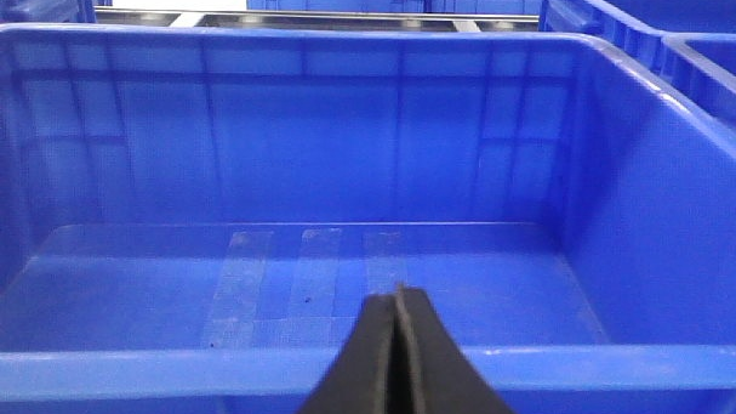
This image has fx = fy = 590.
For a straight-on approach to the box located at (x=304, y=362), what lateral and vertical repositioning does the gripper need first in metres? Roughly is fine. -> Roughly 0.02 m left and 0.02 m down.
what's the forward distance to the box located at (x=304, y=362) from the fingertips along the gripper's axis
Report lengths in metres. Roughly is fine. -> 0.02 m or so.
